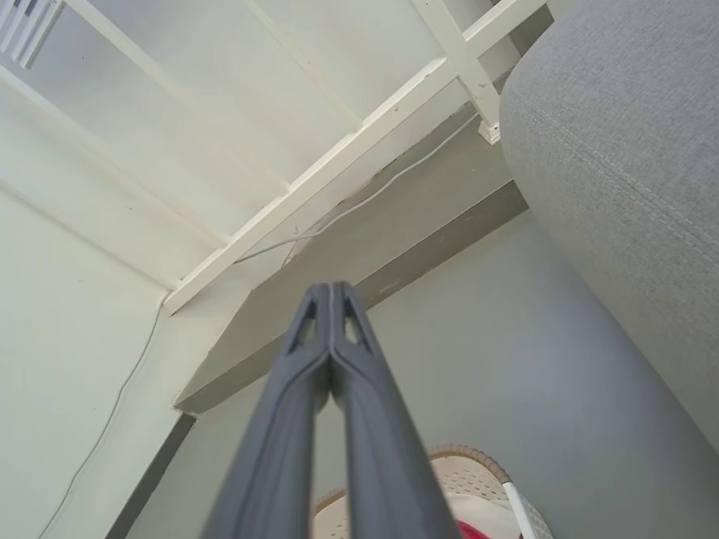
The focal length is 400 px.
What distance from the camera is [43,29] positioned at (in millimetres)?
614

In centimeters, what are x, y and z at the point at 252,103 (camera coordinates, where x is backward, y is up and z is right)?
(-89.0, 38.9, -24.7)

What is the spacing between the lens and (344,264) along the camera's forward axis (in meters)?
0.860

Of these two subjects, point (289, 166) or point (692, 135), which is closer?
point (692, 135)

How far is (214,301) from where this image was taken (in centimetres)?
104.0

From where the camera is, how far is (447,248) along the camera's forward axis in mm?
749

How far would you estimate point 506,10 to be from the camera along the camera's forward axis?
2.061ft

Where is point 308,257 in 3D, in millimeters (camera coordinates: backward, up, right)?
(-985, 30, -128)

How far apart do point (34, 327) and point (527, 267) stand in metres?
0.989

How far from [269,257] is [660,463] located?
0.909 metres

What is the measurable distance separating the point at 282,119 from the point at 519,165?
679 mm

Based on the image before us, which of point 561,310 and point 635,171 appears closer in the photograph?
point 635,171

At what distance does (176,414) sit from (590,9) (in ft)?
3.701

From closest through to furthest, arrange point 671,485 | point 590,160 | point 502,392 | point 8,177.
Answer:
point 590,160, point 671,485, point 502,392, point 8,177

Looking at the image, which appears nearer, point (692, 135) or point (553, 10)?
point (692, 135)

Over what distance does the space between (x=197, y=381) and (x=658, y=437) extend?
93.3cm

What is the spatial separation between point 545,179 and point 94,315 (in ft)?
3.100

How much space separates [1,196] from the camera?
2.368ft

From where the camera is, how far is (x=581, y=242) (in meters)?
0.319

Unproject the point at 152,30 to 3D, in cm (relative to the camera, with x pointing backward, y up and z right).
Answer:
(-76.1, 50.1, -43.0)

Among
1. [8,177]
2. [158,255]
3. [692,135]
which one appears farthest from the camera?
[158,255]

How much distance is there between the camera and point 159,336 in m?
0.955

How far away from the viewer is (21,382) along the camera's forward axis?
773 mm
